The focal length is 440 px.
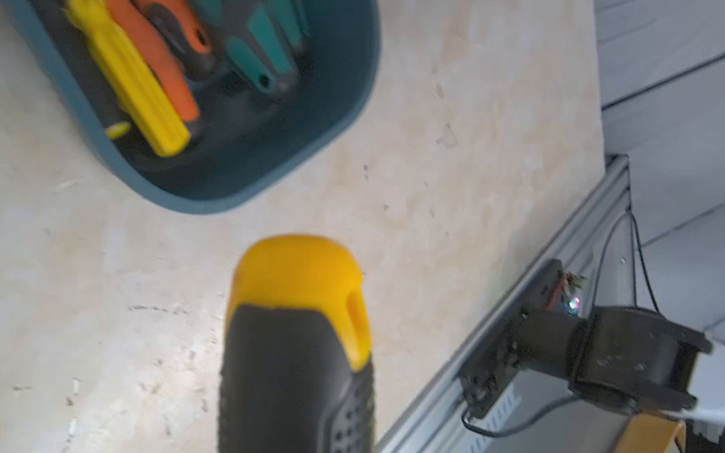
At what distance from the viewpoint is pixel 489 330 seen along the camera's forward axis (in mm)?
488

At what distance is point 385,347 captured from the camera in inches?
14.93

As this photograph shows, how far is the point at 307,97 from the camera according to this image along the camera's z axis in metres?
0.272

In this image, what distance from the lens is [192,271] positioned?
9.82 inches

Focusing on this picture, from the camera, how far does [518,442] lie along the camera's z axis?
571mm

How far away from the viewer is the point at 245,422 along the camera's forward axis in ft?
0.202

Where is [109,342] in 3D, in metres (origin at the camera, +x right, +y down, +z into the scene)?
(-0.137, 0.059, 0.217)

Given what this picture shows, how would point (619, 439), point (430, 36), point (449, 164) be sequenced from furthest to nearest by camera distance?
point (619, 439)
point (449, 164)
point (430, 36)

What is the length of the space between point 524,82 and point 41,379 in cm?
47.5

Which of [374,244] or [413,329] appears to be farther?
[413,329]

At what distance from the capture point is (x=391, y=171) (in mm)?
367

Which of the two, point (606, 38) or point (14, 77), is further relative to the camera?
point (606, 38)

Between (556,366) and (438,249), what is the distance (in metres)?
0.176

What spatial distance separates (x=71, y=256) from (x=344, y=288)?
0.651 feet

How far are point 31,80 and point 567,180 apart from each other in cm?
54.5

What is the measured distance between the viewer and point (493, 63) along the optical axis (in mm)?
450

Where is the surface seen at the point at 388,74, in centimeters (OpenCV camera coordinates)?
(1.6, -10.3, 35.5)

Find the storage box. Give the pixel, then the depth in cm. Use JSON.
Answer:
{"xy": [354, 26], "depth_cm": 25.3}
